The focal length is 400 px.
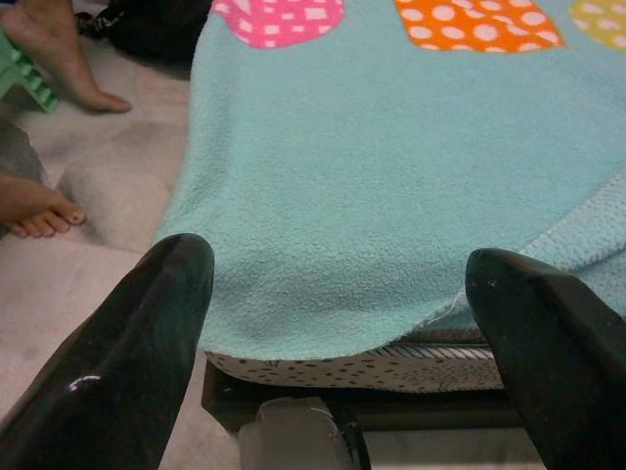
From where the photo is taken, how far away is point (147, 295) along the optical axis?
6.8 centimetres

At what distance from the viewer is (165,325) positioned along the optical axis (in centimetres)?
7.0

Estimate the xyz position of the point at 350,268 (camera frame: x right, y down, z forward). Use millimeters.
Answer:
(17, 17, 199)

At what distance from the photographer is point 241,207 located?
209 mm

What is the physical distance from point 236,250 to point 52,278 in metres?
0.615

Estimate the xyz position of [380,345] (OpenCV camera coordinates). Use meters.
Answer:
(0.032, 0.055, 0.197)

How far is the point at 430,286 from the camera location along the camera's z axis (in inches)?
7.81

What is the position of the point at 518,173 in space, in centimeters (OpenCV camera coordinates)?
(12.0, -3.6, 23.5)

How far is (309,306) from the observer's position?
0.203m

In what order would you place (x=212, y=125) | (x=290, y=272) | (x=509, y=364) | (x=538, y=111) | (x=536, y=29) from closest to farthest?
(x=509, y=364), (x=290, y=272), (x=212, y=125), (x=538, y=111), (x=536, y=29)

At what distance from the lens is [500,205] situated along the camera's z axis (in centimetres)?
22.0

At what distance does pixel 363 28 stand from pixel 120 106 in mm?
699

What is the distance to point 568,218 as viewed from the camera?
21.2 centimetres

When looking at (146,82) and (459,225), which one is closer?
(459,225)

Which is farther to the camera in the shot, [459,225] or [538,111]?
[538,111]

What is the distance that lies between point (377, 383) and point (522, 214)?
0.612 ft

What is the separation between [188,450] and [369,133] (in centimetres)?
49.2

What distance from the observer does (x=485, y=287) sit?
0.093m

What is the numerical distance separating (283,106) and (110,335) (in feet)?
0.718

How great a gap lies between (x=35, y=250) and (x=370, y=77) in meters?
0.681

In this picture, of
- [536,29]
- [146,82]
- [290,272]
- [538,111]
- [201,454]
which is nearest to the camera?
[290,272]

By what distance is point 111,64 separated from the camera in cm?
93.0
